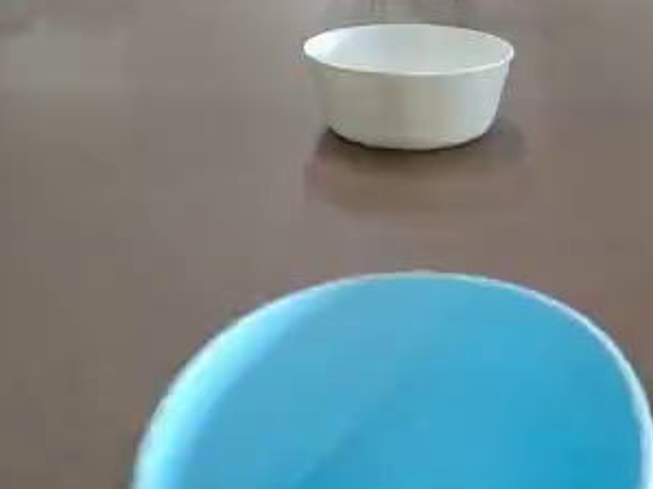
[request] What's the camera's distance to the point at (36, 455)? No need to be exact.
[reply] 25 cm
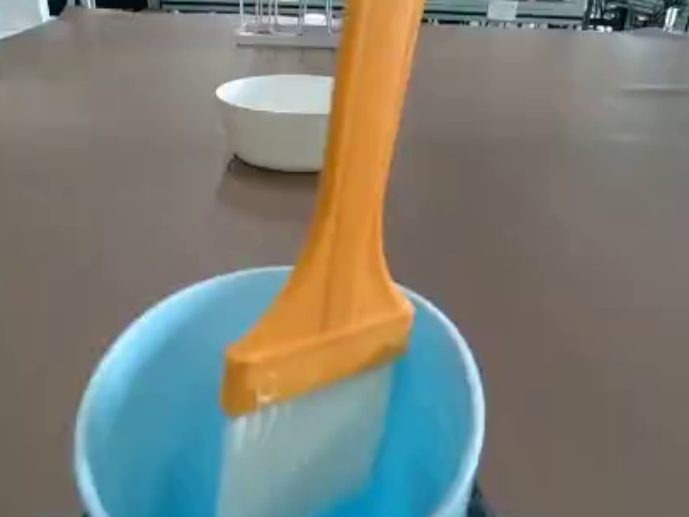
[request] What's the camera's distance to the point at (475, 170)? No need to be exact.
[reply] 48 cm
